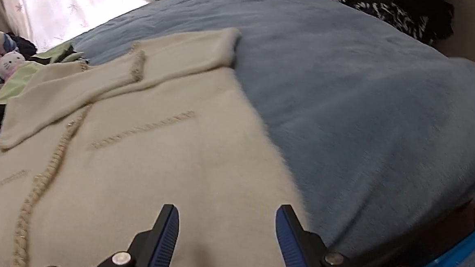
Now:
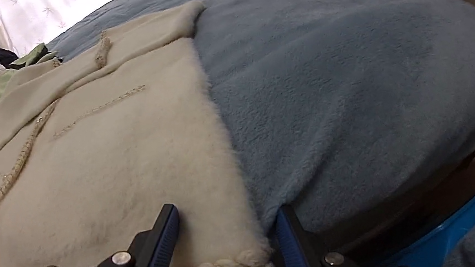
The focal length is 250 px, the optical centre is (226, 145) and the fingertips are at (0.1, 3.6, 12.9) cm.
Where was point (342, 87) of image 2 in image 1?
[381, 147]
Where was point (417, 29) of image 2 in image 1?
[441, 98]
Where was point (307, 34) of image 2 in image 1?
[350, 90]
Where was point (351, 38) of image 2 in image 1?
[389, 103]
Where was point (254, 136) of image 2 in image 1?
[312, 179]
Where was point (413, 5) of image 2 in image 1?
[438, 72]
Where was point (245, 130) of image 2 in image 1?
[304, 173]
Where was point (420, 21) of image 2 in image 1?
[443, 90]
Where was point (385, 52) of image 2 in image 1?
[414, 119]
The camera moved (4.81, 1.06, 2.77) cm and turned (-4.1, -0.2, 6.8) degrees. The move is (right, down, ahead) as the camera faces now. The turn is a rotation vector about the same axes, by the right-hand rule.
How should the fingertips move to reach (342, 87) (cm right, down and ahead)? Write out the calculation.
In image 1: (381, 147)
Lens distortion: too large to triangulate
Depth ≈ 13.8 cm
Right of the camera ≈ 7.0 cm
Down from the camera ≈ -3.5 cm
Offset = (right, down, depth) - fingertips = (7.0, -3.5, 13.8) - (0.1, 3.6, 12.9) = (6.9, -7.1, 0.9) cm
Would the fingertips close on that exact spot? no
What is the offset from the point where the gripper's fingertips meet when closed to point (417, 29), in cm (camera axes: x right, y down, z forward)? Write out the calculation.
In image 1: (441, 98)
Lens distortion: too large to triangulate
Depth ≈ 14.1 cm
Right of the camera ≈ 15.4 cm
Down from the camera ≈ -9.4 cm
Offset = (right, down, depth) - fingertips = (15.4, -9.4, 14.1) - (0.1, 3.6, 12.9) = (15.3, -13.0, 1.2) cm
Would the fingertips close on that exact spot? no
